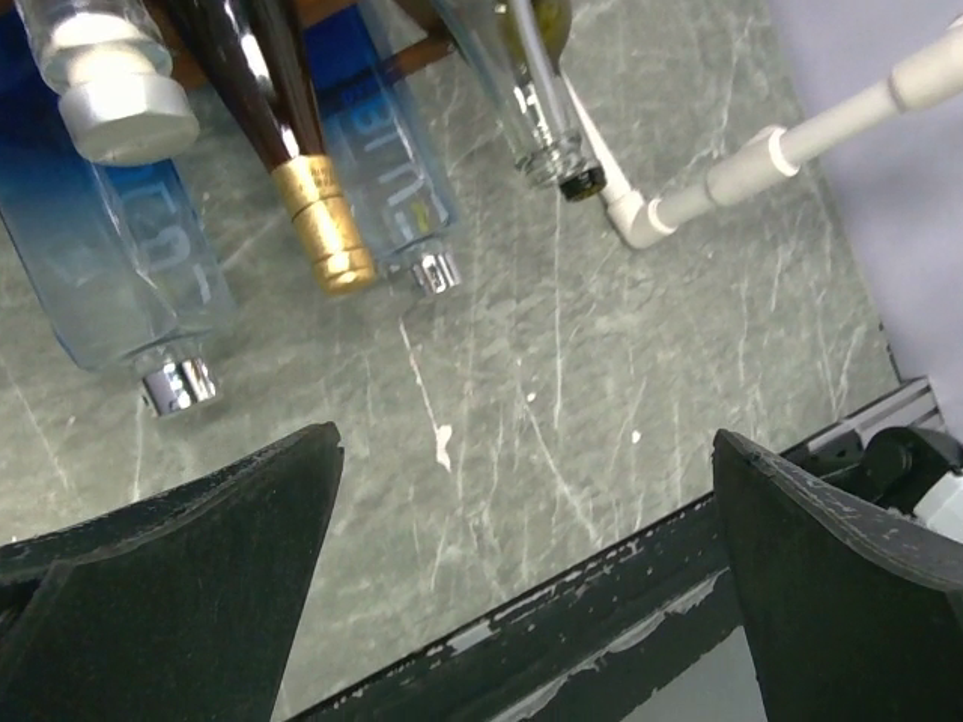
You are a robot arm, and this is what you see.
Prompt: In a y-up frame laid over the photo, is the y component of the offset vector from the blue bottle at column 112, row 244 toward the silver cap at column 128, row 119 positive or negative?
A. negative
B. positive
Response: B. positive

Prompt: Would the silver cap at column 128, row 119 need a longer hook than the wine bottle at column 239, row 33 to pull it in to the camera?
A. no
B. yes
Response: A. no

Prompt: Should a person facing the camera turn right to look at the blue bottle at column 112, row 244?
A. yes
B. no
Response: A. yes

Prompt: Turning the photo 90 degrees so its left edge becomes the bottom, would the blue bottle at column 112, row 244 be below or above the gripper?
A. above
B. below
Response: B. below

